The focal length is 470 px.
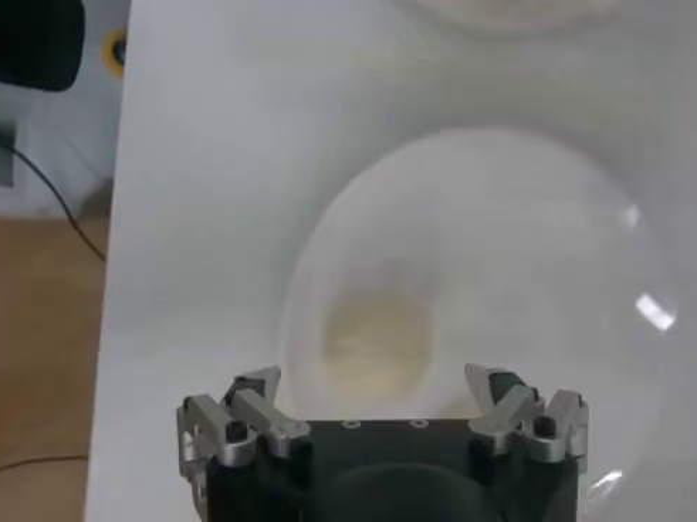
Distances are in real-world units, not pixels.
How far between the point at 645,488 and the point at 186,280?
414 millimetres

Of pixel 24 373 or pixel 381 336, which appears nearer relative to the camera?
pixel 381 336

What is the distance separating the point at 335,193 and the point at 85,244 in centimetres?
87.7

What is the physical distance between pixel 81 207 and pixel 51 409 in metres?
0.47

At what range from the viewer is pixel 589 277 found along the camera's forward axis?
375mm

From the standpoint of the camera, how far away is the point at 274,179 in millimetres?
341

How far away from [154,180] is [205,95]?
70 mm

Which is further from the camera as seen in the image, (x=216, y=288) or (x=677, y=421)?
(x=677, y=421)

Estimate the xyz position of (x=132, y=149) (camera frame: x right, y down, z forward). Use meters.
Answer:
(-0.150, -0.077, 0.326)

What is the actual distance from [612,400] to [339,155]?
0.981 feet

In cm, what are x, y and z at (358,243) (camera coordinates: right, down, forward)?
(0.7, -1.3, 34.0)

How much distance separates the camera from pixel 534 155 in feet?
1.14

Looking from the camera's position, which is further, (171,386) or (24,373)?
(24,373)

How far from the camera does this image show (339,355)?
13.48 inches

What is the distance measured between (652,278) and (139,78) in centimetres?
42.2

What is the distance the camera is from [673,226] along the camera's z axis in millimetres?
393

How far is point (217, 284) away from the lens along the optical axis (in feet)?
1.10

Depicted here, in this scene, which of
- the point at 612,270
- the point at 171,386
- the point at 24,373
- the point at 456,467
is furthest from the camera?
the point at 24,373

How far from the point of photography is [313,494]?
0.13 meters

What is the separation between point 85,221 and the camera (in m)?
0.98

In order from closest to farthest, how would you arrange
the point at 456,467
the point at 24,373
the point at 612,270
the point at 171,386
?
the point at 456,467 → the point at 171,386 → the point at 612,270 → the point at 24,373

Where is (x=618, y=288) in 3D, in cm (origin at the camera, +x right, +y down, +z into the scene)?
(22.0, 2.3, 37.7)

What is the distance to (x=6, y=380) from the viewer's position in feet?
3.27
